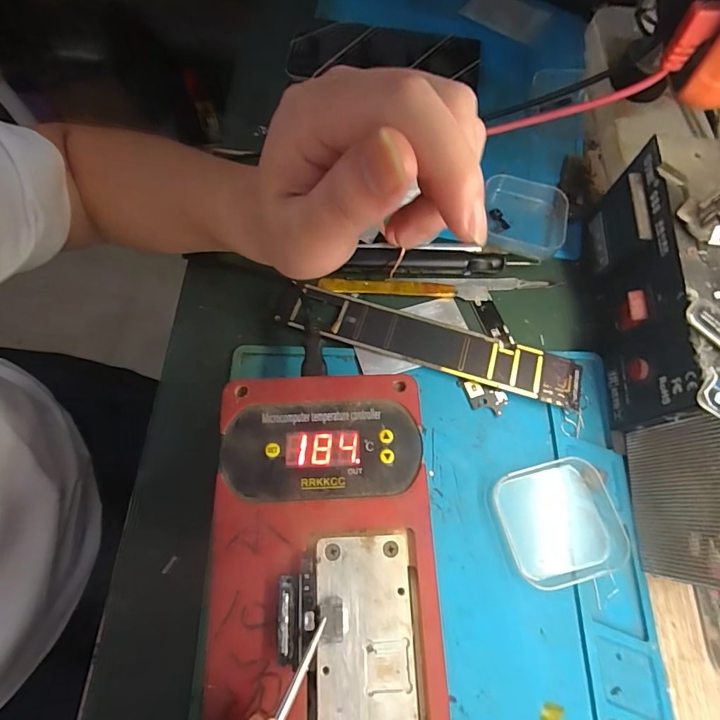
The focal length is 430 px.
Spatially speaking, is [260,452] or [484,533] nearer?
[260,452]

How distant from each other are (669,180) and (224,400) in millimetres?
270

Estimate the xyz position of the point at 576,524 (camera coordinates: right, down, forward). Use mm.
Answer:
(127, 97, 252)

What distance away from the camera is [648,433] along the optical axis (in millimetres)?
248

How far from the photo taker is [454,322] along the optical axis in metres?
0.30

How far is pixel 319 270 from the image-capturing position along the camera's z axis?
0.597 ft

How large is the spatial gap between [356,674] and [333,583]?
0.04 m

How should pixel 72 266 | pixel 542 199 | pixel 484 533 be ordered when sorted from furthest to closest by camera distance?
pixel 72 266 > pixel 542 199 > pixel 484 533

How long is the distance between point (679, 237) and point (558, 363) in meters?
0.10

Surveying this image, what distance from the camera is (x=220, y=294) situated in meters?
0.29

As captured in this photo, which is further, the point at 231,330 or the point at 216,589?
the point at 231,330

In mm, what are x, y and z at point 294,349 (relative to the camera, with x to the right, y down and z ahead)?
(-44, -7, 288)

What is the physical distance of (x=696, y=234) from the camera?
0.736 ft

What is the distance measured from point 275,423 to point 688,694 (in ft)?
0.88

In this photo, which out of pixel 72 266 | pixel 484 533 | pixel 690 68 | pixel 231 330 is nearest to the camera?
pixel 690 68

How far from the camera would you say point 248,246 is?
0.728ft

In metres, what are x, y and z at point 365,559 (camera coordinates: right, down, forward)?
(0.002, 0.089, 0.191)

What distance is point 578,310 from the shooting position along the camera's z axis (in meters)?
0.31

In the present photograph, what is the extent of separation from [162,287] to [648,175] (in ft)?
3.64

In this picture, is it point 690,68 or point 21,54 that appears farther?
point 21,54

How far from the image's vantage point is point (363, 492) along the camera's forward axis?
0.673 feet

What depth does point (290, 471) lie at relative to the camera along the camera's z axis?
0.21 metres

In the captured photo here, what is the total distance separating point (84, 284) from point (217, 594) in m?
1.15
